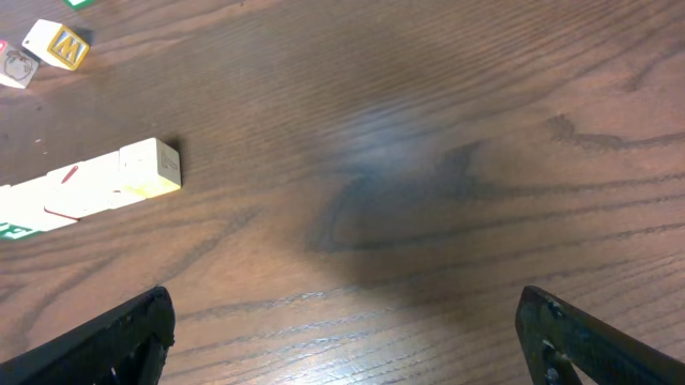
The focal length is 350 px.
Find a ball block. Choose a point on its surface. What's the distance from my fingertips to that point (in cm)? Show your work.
Where the fingertips would meet: at (338, 318), depth ≈ 9.5 cm
Ball block: at (54, 42), depth ≈ 30.5 cm
Ahead = object depth − fingertip depth = 30.5 − 9.5 = 21.0 cm
Right of the fingertips ≈ -25.3 cm
Down from the fingertips ≈ -16.7 cm
Total distance = √(ahead² + right² + down²) = √(21.0² + (-25.3)² + (-16.7)²) = 36.9 cm
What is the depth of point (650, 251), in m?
0.193
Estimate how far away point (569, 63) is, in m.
0.236
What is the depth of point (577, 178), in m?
0.213
